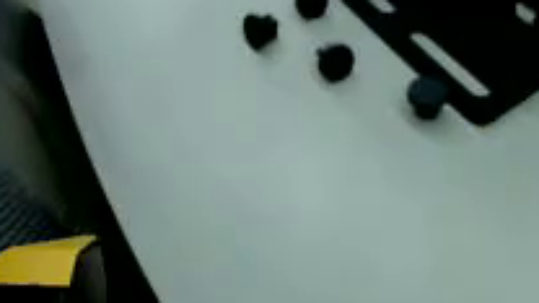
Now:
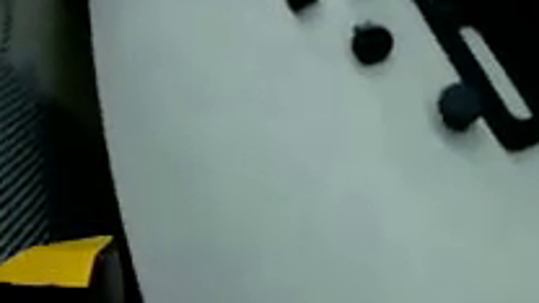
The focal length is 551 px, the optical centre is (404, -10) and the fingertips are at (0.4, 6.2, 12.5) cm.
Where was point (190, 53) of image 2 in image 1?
[168, 103]
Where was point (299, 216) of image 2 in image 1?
[303, 221]
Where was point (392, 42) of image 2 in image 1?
[353, 57]
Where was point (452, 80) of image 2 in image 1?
[413, 77]
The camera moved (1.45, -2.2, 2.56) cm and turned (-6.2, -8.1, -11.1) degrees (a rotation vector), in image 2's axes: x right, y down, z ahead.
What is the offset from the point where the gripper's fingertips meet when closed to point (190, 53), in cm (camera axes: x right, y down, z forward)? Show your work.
In image 1: (168, 103)
Lens distortion: too large to triangulate
Depth ≈ 24.3 cm
Right of the camera ≈ -10.0 cm
Down from the camera ≈ 2.9 cm
From the fingertips = (right, down, depth) - fingertips = (-10.0, 2.9, 24.3) - (0.4, 6.2, 12.5) = (-10.4, -3.3, 11.8) cm
Would closing now pinch that exact spot? no
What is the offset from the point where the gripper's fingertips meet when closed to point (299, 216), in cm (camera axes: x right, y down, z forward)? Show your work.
In image 1: (303, 221)
Lens distortion: noticeable, but triangulation still works here
With the camera's turn undone = (303, 221) rotated by (6.2, 8.1, 11.1) degrees = (349, 135)
Shift in y = 135 - 216 = -81 px
Pixels from centre = 135 - (-10) = 145 px
Depth = (focal length * move down - pixels from centre * move ahead) / shift = (551 * (-2.2) - 145 * 2.56) / (-81) = (-1212.2 - 371.2) / (-81) = -1583.4 / (-81) = 19.5 cm
Right of the camera ≈ -4.0 cm
Down from the camera ≈ 8.6 cm
From the fingertips = (right, down, depth) - fingertips = (-4.0, 8.6, 19.5) - (0.4, 6.2, 12.5) = (-4.4, 2.4, 7.0) cm
Would closing now pinch that exact spot? no
